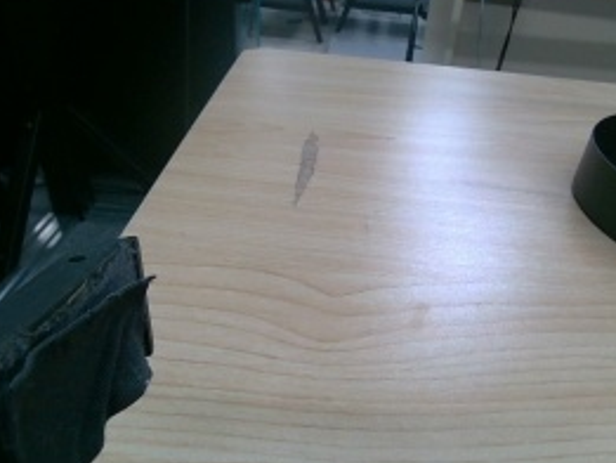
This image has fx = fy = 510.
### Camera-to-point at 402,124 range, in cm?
36.2

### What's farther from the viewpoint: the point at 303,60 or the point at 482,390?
point at 303,60

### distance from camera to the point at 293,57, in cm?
48.6

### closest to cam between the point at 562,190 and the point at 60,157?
point at 562,190

